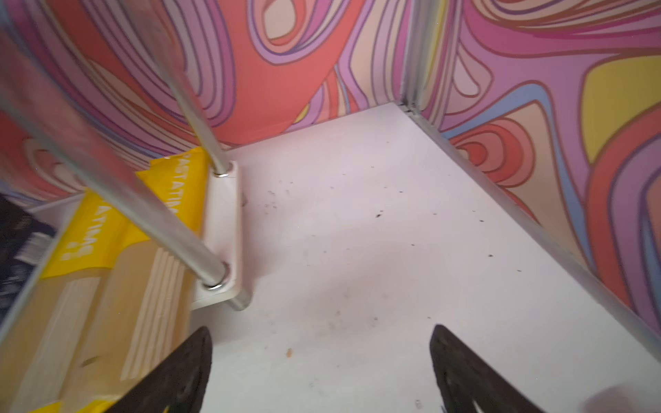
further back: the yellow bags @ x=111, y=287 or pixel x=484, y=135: Pixel x=484, y=135
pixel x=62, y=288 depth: 21.7 centimetres
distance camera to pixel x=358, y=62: 47.3 centimetres
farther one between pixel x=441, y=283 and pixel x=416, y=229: Pixel x=416, y=229
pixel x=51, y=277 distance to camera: 22.5 centimetres
